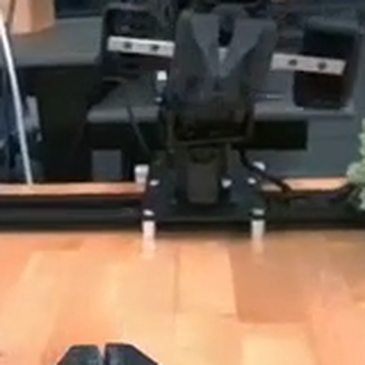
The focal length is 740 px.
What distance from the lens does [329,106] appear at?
1.946 ft

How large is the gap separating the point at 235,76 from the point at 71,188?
40.6 centimetres

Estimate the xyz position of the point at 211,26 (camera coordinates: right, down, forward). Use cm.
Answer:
(1.7, -11.1, 55.8)

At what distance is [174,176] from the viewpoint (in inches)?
32.72

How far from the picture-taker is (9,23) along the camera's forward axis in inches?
51.31

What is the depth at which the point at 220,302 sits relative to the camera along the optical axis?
23.93 inches

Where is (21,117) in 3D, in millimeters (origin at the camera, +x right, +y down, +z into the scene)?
(-236, -95, 1066)

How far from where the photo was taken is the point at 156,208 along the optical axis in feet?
2.510

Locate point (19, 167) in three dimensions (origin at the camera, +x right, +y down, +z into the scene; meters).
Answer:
(-0.244, -0.022, 1.083)

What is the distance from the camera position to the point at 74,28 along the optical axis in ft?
4.443

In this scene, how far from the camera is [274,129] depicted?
1.030 metres

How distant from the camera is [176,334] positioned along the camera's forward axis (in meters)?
0.554

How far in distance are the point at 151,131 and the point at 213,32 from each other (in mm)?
498

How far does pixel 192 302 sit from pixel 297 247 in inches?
6.01

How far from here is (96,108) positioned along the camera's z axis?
1.067 meters
